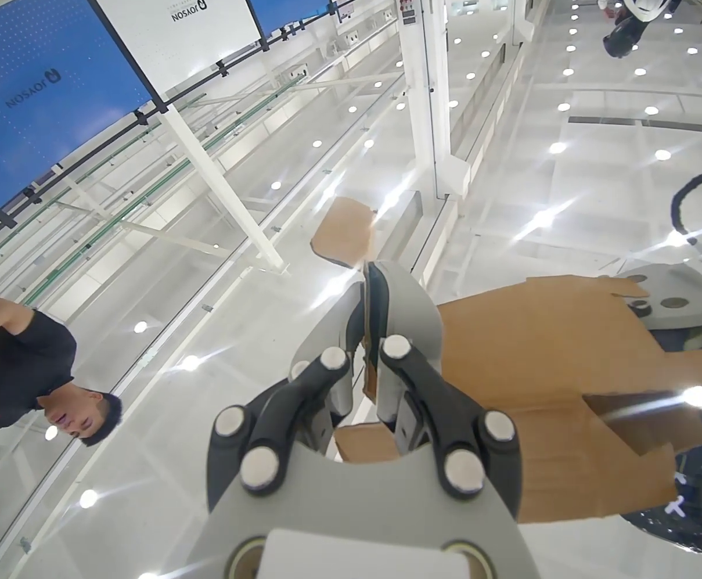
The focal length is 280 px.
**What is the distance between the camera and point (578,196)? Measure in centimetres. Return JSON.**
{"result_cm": 367}

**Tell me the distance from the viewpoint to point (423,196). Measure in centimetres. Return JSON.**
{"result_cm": 453}

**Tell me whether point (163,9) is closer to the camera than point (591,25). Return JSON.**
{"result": true}

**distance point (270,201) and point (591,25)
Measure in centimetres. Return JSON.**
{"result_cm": 713}

